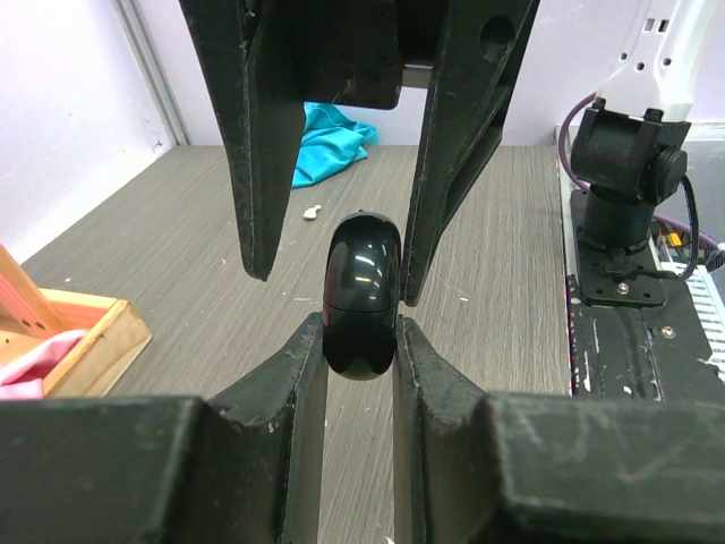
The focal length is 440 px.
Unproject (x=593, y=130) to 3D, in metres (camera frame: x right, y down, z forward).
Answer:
(0.205, -0.128, 0.393)

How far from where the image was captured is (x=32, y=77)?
2.083 ft

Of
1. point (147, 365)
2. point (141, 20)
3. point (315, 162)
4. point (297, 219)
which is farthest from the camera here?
point (141, 20)

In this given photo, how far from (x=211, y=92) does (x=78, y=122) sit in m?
0.74

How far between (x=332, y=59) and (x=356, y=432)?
0.913 ft

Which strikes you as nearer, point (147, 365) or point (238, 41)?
point (238, 41)

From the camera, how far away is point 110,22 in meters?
0.75

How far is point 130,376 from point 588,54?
72.1 centimetres

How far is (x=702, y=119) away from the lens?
643mm

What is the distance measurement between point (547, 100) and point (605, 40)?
10.6 centimetres

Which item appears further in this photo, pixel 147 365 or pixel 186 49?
pixel 186 49

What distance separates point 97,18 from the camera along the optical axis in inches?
28.52

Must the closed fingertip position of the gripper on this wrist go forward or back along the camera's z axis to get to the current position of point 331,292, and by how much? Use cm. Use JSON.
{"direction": "back", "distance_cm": 3.4}

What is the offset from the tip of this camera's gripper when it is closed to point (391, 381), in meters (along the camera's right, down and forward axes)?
(0.027, 0.075, 0.234)

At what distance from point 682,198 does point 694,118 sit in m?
0.21

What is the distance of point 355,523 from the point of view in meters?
0.30

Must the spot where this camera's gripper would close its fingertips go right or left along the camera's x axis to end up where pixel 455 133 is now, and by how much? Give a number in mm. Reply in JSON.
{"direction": "right", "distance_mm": 27}

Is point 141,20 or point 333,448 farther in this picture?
point 141,20

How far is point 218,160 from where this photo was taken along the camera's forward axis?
2.609ft

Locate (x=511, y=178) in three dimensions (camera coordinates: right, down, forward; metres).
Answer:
(0.206, -0.134, 0.615)

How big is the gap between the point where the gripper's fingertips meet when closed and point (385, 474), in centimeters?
21.5

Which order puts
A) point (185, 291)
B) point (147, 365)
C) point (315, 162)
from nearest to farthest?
point (147, 365)
point (185, 291)
point (315, 162)

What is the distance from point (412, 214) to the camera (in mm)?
130

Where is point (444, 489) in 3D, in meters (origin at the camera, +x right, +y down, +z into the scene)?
(0.010, 0.027, 0.055)

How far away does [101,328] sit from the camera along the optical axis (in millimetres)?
404

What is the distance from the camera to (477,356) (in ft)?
1.28

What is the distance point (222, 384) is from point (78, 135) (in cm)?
55.5
